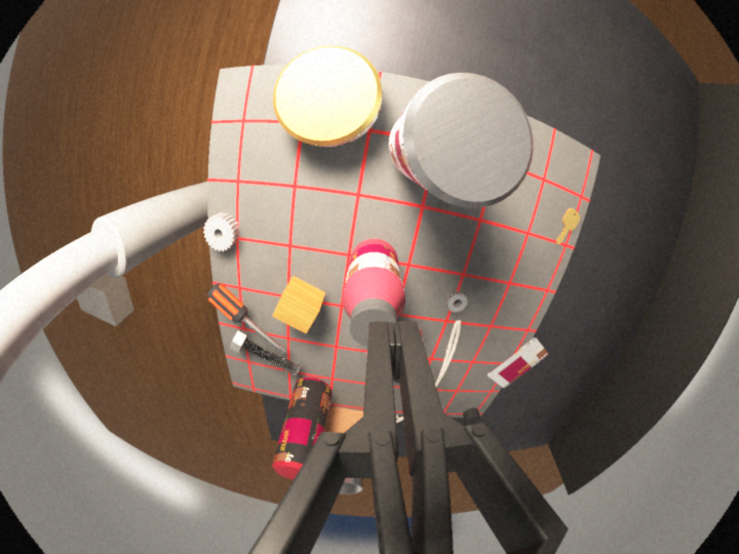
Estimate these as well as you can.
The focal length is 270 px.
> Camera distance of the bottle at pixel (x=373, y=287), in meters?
0.173 meters
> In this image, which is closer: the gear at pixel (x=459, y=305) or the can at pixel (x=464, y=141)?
The can
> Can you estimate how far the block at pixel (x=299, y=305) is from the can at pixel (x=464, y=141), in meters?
0.196 meters
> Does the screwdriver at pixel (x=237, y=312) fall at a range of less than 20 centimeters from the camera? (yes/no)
No
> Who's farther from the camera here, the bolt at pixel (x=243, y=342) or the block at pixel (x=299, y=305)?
The bolt
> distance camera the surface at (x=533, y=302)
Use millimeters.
277 millimeters
